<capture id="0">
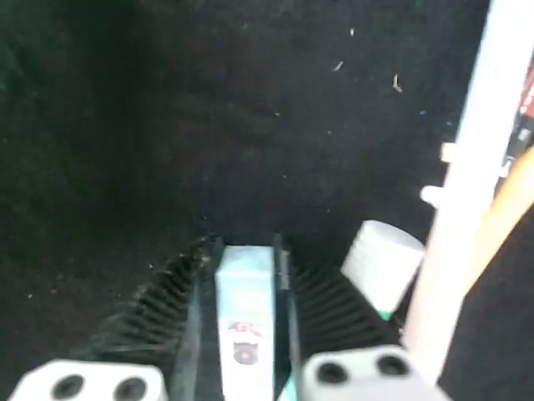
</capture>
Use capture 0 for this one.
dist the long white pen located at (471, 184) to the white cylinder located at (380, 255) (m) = 0.034
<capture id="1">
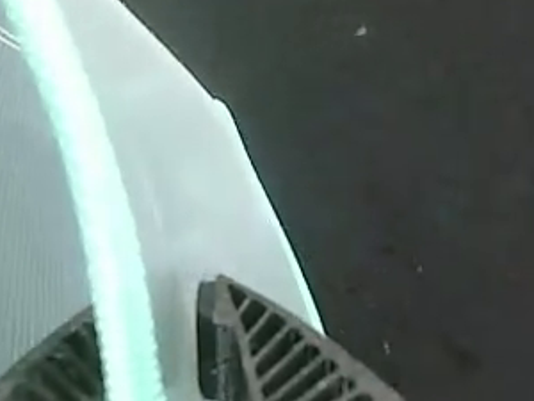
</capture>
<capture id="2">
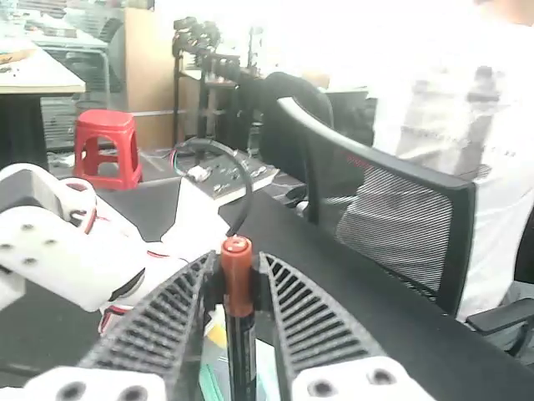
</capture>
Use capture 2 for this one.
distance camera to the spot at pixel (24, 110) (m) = 1.221
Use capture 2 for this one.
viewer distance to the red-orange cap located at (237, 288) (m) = 0.128
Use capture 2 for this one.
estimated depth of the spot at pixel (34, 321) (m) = 0.419
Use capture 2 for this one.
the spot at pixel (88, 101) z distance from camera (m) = 2.506
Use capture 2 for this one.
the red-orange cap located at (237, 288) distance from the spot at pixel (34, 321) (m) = 0.395
